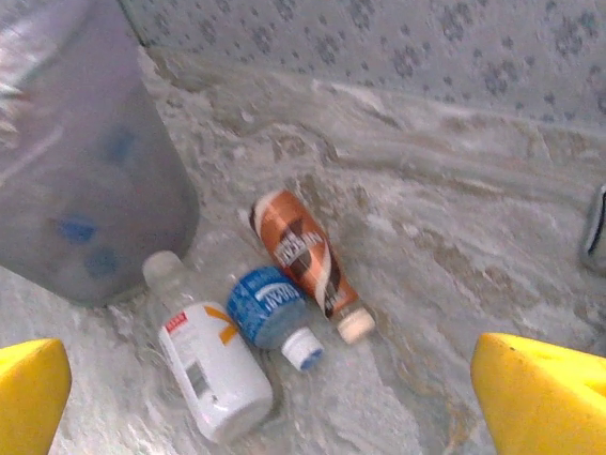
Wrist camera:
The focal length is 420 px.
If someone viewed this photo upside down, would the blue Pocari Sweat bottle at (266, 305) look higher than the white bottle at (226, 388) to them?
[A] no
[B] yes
A
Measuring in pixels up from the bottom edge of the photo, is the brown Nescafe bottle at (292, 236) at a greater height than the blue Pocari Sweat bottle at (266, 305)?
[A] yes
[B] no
A
